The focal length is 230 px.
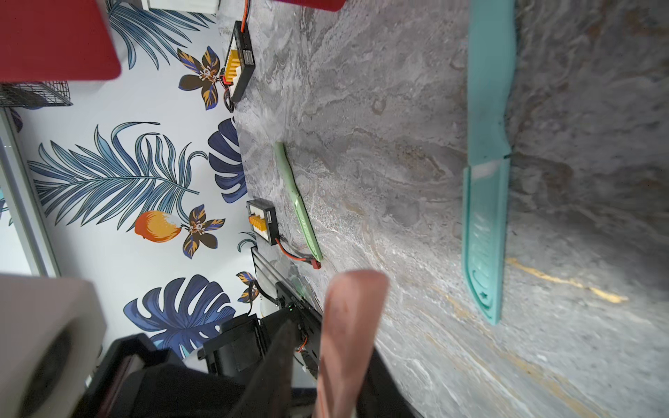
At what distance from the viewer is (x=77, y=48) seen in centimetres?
8.7

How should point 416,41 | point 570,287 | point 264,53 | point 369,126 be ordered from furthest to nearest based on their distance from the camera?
point 264,53 → point 369,126 → point 416,41 → point 570,287

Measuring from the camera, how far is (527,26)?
0.329 ft

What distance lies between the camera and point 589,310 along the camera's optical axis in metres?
0.10

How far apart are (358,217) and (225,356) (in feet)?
0.90

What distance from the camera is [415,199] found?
0.17 m

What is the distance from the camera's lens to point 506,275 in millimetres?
125

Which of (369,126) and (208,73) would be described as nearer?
(369,126)

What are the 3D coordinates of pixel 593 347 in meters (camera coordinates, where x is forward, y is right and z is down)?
(0.102, 0.117, 0.058)

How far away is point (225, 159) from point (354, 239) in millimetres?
487

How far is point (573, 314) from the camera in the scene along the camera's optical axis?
106mm

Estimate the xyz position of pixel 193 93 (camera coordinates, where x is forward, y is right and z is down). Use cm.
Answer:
(55.9, -31.3, -24.8)

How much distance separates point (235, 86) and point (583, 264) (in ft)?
1.63

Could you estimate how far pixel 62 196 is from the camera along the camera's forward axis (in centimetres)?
45.7

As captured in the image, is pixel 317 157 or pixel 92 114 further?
pixel 92 114

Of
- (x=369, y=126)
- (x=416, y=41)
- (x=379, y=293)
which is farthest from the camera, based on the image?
(x=369, y=126)

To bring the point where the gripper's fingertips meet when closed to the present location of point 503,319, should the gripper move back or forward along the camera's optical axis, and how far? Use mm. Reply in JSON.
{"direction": "forward", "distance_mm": 36}

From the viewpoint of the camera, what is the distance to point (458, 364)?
16.1 cm

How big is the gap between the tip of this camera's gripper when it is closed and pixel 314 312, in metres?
0.28

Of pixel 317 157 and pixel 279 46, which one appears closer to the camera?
pixel 317 157

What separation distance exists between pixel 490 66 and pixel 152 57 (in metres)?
0.66

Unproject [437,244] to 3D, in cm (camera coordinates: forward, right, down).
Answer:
(15.7, 7.6, 2.5)

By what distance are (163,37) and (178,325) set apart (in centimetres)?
63.0

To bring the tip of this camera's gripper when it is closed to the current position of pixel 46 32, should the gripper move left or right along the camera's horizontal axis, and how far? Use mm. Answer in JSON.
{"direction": "left", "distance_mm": 96}

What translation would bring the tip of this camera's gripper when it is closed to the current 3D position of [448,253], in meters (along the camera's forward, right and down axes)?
(0.056, 0.080, -0.021)

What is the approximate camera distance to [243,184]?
632mm

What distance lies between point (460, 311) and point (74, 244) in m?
0.67
